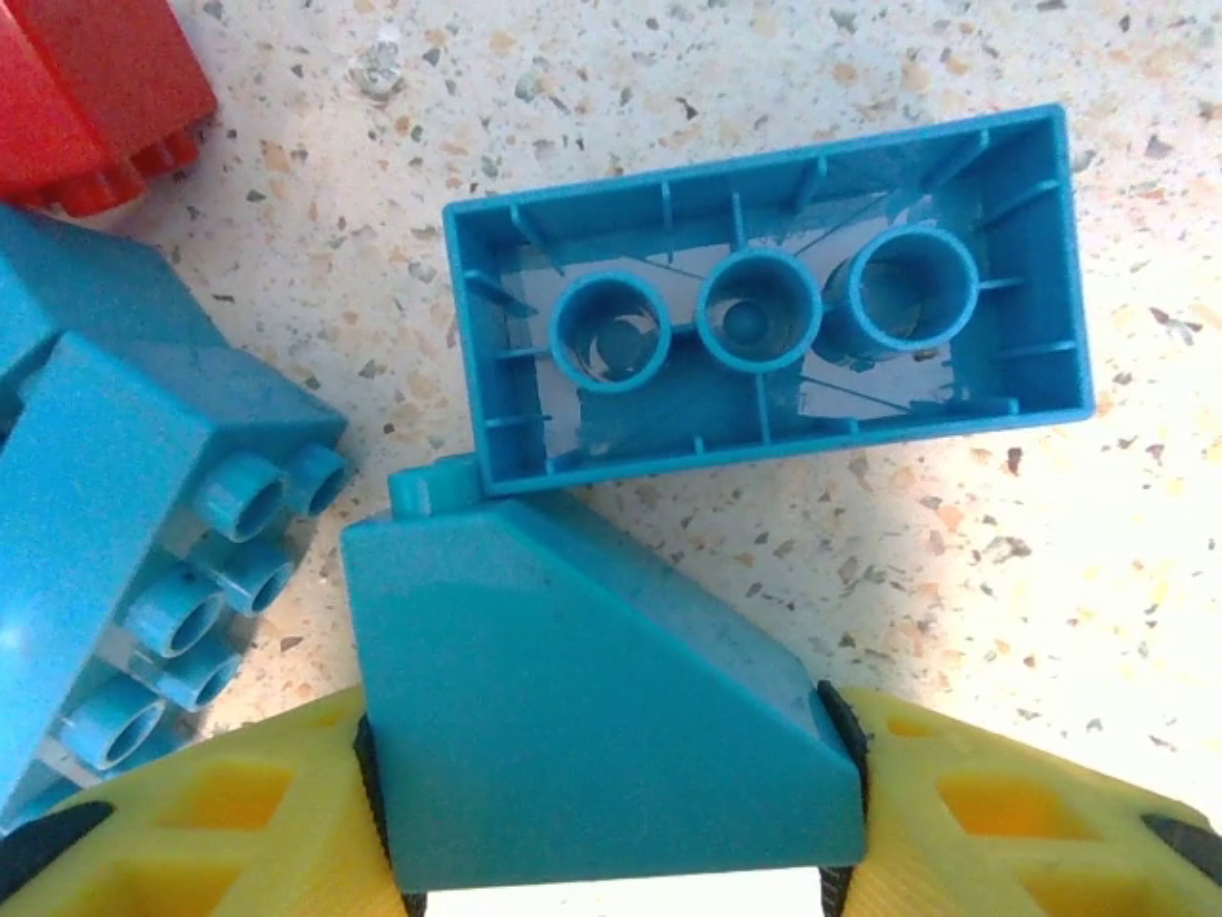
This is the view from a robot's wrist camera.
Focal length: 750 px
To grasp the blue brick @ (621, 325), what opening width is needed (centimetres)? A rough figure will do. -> Around 3 centimetres across.
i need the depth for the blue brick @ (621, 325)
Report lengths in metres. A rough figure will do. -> 0.10 metres.
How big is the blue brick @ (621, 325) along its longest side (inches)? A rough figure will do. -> Somewhere around 3 inches.
